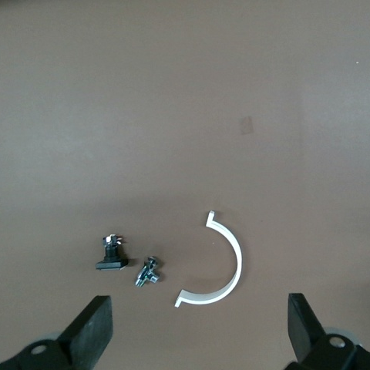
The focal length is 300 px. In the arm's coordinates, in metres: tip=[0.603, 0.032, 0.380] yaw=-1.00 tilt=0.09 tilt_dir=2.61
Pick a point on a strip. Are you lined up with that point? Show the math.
Strip: at (239, 262)
Going straight down, the gripper lands at: (233, 194)
Gap right in the picture ~ 0.011 m
Gap up in the picture ~ -0.127 m
Picture right, in the arm's axes = (cos(yaw), sin(yaw)) = (cos(-1.00), sin(-1.00)) = (0.540, -0.841)
Picture up, in the arm's axes = (-sin(yaw), cos(yaw)) = (0.841, 0.540)
Move = gap right * picture right + gap up * picture up = 0.011 * (0.540, -0.841) + (-0.127) * (0.841, 0.540) = (-0.101, -0.078) m
Goal = tip + move = (0.603, 0.032) + (-0.101, -0.078) = (0.502, -0.046) m
Length of the move = sqrt((-0.101)**2 + (-0.078)**2) = 0.128 m
Lined up (within 0.02 m)? 0.128 >= 0.02, so no
